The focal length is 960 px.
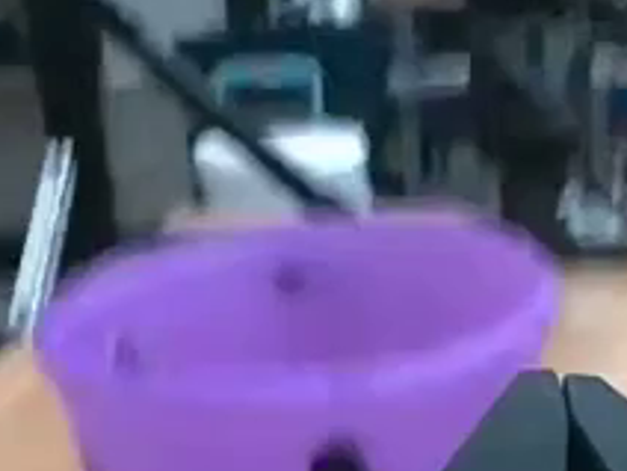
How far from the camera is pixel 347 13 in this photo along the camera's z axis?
2.889 m

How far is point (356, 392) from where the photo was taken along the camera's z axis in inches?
10.42

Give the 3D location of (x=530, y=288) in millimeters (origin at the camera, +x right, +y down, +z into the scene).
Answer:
(81, 20, 344)

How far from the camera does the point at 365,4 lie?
2874 mm

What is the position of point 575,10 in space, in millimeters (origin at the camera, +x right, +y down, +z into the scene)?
(161, -137, 569)

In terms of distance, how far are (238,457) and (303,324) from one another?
159 millimetres

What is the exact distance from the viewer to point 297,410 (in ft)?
0.871

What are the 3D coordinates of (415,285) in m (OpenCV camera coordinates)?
(0.046, 0.022, 0.412)

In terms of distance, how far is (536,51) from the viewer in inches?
21.39

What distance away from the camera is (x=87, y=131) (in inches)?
31.47

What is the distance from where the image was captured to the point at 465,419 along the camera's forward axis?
281 mm

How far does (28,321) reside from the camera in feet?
2.399

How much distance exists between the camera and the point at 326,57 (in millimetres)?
2864
